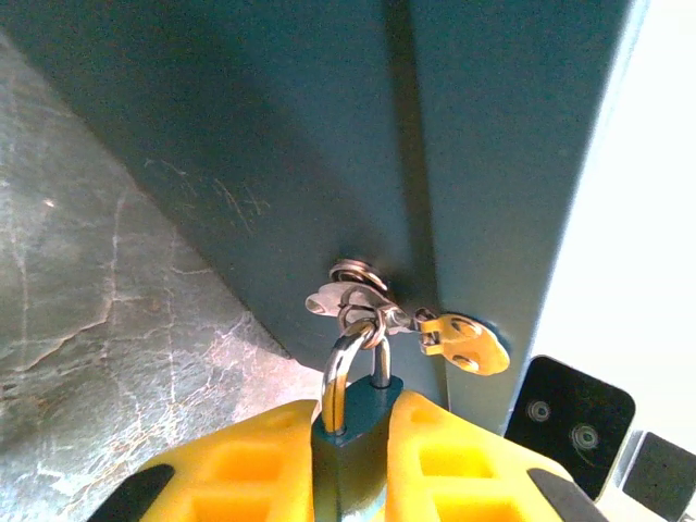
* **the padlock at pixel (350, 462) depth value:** 76 mm
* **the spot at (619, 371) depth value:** 591 mm
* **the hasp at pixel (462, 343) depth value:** 78 mm
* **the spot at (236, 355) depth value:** 129 mm
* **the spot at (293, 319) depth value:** 117 mm
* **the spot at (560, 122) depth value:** 40 mm
